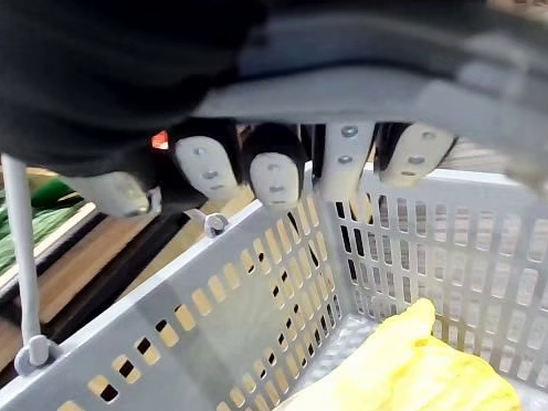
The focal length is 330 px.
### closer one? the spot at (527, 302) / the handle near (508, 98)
handle near (508, 98)

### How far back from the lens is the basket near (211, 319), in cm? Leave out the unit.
22.3

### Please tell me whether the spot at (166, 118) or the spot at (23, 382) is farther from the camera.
spot at (23, 382)

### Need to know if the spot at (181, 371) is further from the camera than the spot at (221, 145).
Yes

